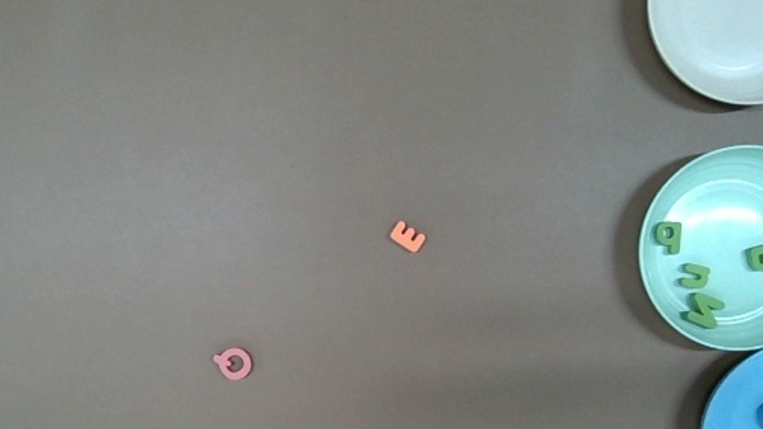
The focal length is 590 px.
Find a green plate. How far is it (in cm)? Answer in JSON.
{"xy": [721, 225], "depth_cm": 57.9}
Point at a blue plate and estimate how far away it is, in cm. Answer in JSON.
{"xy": [751, 419], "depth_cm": 58.6}
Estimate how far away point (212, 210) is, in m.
0.594
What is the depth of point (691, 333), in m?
0.565
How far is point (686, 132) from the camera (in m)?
0.577
